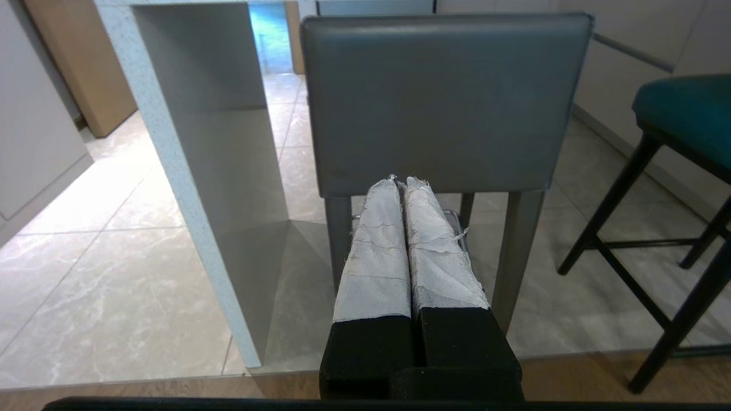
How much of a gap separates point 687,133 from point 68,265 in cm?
176.9

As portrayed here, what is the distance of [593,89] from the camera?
1.891m

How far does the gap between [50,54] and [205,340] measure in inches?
69.49

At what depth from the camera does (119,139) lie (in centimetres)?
203.7

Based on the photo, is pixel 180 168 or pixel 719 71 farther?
pixel 719 71

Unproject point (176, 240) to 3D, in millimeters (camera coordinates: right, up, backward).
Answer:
(-698, -112, -1356)

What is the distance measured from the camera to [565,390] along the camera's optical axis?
2.937 ft

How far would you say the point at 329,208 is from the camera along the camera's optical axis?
63.9cm

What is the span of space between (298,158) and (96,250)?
2.953ft

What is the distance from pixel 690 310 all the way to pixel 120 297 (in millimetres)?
1492

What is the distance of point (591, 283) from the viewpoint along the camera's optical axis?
1.158m

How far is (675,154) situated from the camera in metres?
1.457

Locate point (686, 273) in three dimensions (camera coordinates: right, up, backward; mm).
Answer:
(1037, -207, -1181)

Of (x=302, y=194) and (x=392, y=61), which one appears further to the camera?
(x=302, y=194)

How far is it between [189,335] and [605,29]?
218.2 centimetres

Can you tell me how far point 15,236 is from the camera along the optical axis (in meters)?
1.385

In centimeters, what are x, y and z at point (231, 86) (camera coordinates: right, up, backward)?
(-29.1, 26.6, -79.4)

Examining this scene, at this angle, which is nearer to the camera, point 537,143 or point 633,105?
point 537,143

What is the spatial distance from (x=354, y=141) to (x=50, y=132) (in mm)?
1699

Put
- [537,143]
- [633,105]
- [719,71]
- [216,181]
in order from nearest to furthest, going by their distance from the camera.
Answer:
1. [537,143]
2. [216,181]
3. [633,105]
4. [719,71]

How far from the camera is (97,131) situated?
79.80 inches

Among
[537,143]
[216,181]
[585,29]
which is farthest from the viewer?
[216,181]

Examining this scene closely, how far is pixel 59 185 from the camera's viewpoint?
160.4 cm
